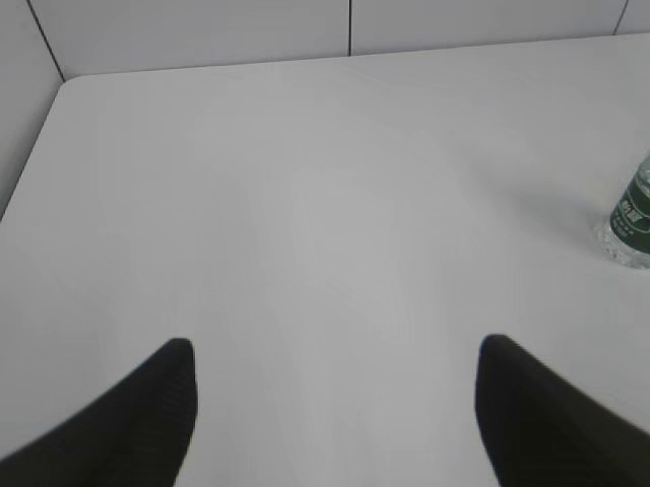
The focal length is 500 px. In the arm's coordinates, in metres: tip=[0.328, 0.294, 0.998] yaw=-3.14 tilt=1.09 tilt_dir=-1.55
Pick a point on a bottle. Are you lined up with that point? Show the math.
Bottle: pixel (624, 235)
Going straight down, the gripper lands: below the picture
Error right in the picture ≈ 0.244 m
Error up in the picture ≈ 0.230 m
Picture right, in the arm's axes = (cos(yaw), sin(yaw)) = (cos(-3.14), sin(-3.14)) = (-1.000, -0.002)
Picture up, in the arm's axes = (-sin(yaw), cos(yaw)) = (0.002, -1.000)
Move = error right · picture right + error up · picture up = 0.244 · (-1.000, -0.002) + 0.230 · (0.002, -1.000) = (-0.244, -0.230) m
Goal = tip + move = (0.328, 0.294) + (-0.244, -0.230) = (0.084, 0.064) m
Distance to move = √((-0.244)² + (-0.230)²) = 0.335 m
Lined up (within 0.02 m)? 0.335 ≥ 0.02, so no
